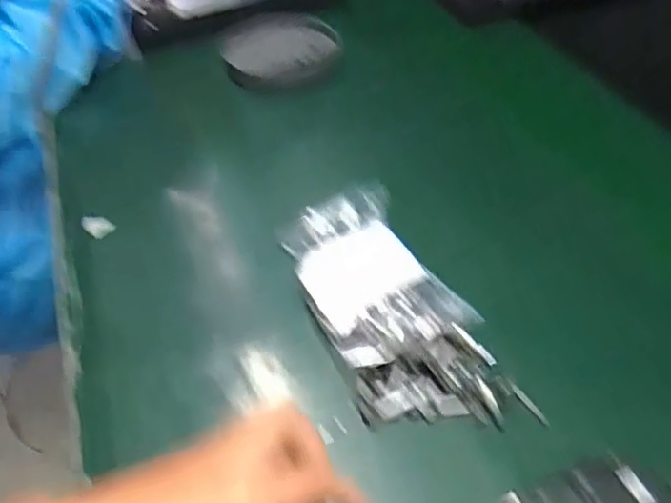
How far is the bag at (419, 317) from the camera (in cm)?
40.3
